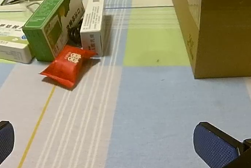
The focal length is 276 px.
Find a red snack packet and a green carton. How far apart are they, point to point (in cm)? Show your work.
Red snack packet: pixel (67, 66), depth ≈ 31.0 cm
Green carton: pixel (52, 22), depth ≈ 33.5 cm
Gap in the image plane ≈ 5.8 cm
Depth gap = 33.5 − 31.0 = 2.5 cm
Straight-line distance = √(gap in the image plane² + depth gap²) = √(5.8² + 2.5²) = 6.3 cm
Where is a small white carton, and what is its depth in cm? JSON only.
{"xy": [93, 23], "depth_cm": 34.7}
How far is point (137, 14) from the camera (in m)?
0.442
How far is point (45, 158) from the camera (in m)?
0.226
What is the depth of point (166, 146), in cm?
22.7
